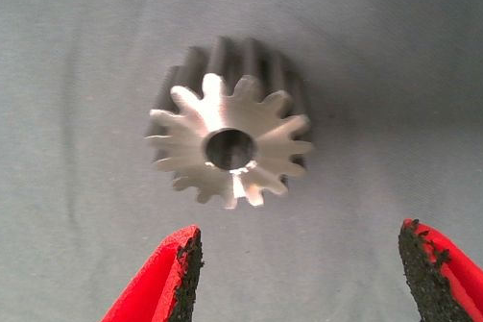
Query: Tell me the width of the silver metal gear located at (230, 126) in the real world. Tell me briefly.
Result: 4.4 cm or so.
